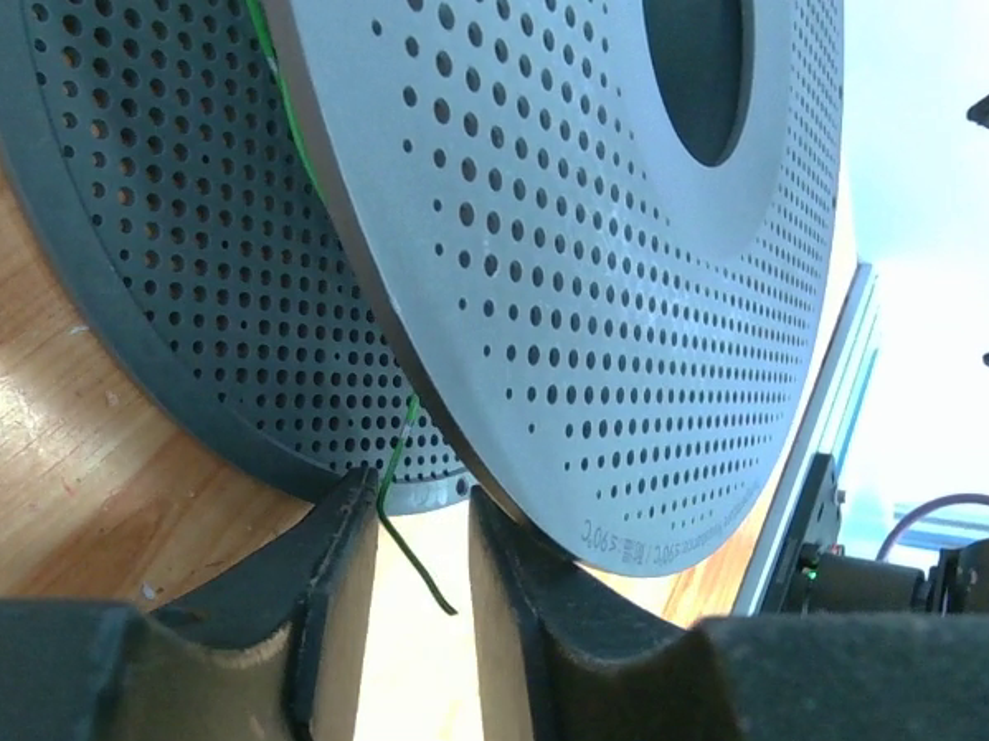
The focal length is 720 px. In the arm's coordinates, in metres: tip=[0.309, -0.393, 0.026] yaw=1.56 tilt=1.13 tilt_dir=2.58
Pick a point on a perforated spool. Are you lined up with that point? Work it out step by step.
Perforated spool: at (124, 83)
Where the gripper would land if lowered straight down: (418, 492)
Gap right in the image ≈ -0.062 m
Gap up in the image ≈ 0.067 m
Image right, in the arm's axes = (cos(yaw), sin(yaw)) = (cos(1.56), sin(1.56)) = (0.011, 1.000)
Image up, in the arm's axes = (-sin(yaw), cos(yaw)) = (-1.000, 0.011)
Move = gap right × image right + gap up × image up = -0.062 × (0.011, 1.000) + 0.067 × (-1.000, 0.011) = (-0.068, -0.061) m
Target = tip + move = (0.309, -0.393) + (-0.068, -0.061) = (0.241, -0.454) m
Length of the move = √((-0.068)² + (-0.061)²) = 0.091 m
Lined up (within 0.02 m)? 0.091 ≥ 0.02, so no
